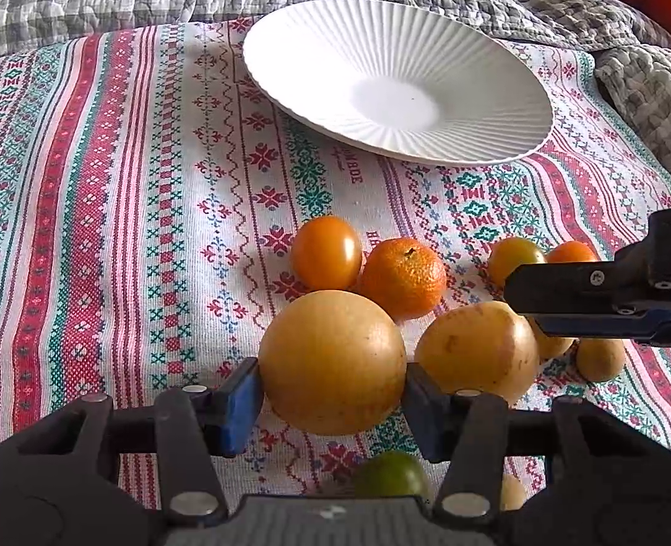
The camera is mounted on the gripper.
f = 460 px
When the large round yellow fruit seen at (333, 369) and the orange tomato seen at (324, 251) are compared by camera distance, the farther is the orange tomato.
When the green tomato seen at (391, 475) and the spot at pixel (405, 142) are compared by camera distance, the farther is the spot at pixel (405, 142).
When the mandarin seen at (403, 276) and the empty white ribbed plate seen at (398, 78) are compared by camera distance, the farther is the empty white ribbed plate.
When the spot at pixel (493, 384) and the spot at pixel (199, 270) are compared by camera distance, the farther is the spot at pixel (199, 270).
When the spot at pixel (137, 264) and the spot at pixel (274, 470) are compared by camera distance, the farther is the spot at pixel (137, 264).
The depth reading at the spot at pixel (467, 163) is 225 mm.
